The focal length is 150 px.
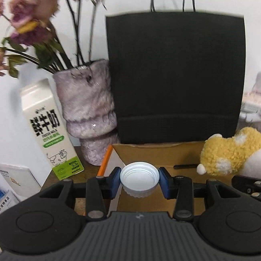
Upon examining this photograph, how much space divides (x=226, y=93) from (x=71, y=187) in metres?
0.281

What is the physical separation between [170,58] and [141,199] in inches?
10.41

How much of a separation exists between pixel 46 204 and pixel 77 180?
298 millimetres

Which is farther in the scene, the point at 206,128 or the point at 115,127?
the point at 115,127

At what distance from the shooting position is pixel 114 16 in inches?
8.07

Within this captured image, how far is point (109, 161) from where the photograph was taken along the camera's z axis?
28.9 cm

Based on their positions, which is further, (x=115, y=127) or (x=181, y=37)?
(x=115, y=127)

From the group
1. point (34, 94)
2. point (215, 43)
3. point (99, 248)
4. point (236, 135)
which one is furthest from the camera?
point (34, 94)

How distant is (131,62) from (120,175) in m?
0.192

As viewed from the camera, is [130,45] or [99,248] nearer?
[99,248]

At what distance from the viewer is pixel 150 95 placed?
26.8 centimetres

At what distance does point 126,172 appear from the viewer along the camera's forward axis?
0.137 metres

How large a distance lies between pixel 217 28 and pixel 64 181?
0.293 m

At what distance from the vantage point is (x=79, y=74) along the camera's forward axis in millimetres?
242

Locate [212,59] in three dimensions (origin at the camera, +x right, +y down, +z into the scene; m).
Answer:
(0.139, -0.123, 0.209)

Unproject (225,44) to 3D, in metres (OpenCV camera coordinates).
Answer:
(0.158, -0.149, 0.186)

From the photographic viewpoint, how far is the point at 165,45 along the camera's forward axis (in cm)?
21.8

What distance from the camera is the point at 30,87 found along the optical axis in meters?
0.254

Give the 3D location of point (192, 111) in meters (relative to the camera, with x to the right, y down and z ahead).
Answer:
(0.117, -0.037, 0.268)

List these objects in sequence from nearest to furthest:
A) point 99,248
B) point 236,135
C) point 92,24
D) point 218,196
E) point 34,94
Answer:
point 99,248, point 218,196, point 236,135, point 34,94, point 92,24

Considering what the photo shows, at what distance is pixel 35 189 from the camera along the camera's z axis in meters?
0.711

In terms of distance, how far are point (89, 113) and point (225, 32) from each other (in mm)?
293

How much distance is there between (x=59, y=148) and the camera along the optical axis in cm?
30.5
